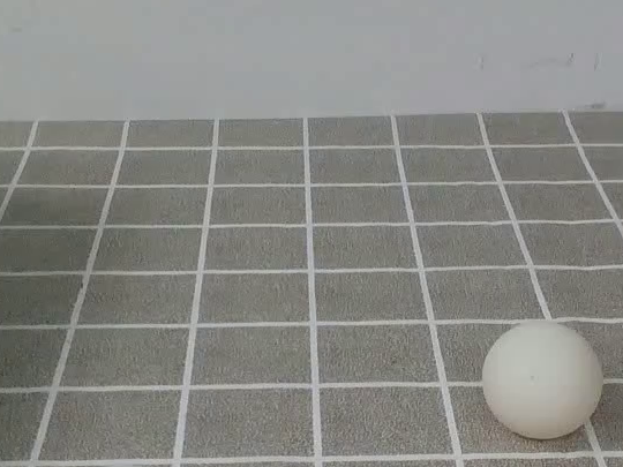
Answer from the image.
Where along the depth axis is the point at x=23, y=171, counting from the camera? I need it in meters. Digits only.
0.531

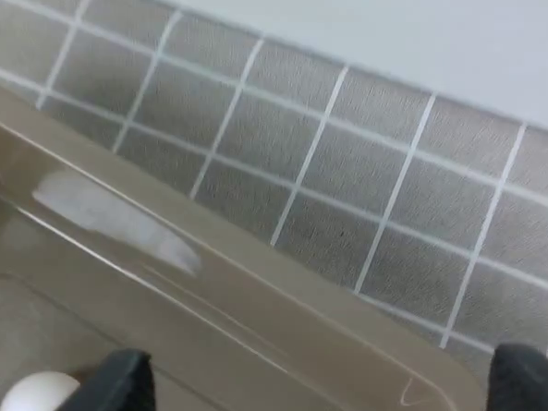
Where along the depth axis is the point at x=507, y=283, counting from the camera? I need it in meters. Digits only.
0.412

